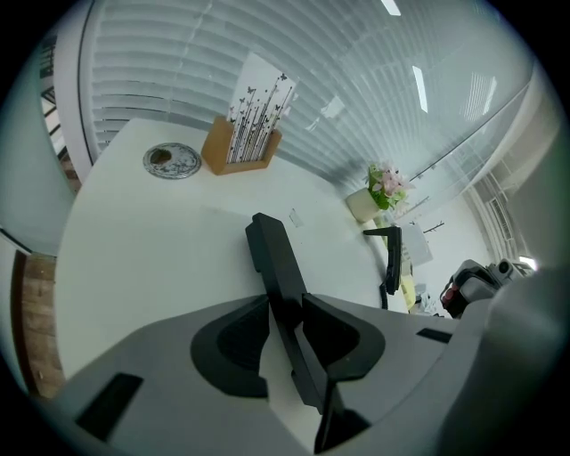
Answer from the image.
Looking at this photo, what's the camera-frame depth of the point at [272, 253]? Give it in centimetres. 10.8 cm
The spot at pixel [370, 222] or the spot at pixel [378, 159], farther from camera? The spot at pixel [370, 222]
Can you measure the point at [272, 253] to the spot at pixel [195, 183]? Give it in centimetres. 11.5 cm
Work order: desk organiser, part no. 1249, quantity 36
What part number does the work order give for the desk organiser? The part number given is 1249.
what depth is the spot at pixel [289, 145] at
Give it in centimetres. 27.9 cm
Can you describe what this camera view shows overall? A gripper reaches over a white table with a long black object between its dark fingertips. Further back are a round patterned item, a wooden holder with a decorated white panel, and a potted plant with pink flowers. Behind the table are window blinds, and more equipment is visible off to the right.
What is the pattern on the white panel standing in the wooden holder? Dark stems with small butterfly-like shapes
